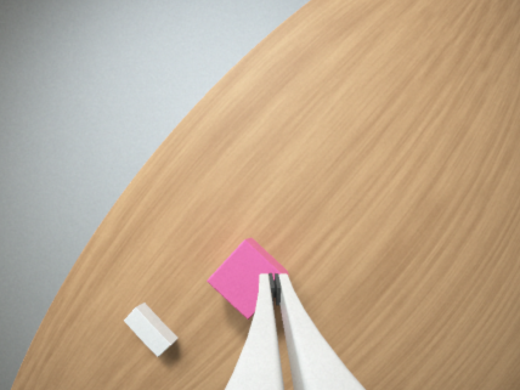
Q: Which way should the end effector shift to line up with the cube seen at column 244, row 276, left or right?
1: right
2: left
A: 2
Q: gripper has to go right for the point at column 277, row 270?
1: Yes
2: No
A: 1
Q: How far must the jaws travel forward to reach the level of the block seen at column 150, row 329?
1: 11.1 cm
2: 2.4 cm
3: 1.1 cm
4: 5.1 cm
A: 1
Q: If the gripper moves 16 cm in the direction it points, is it still short of the cube seen at column 244, row 276, or not?
1: No
2: Yes
A: 1
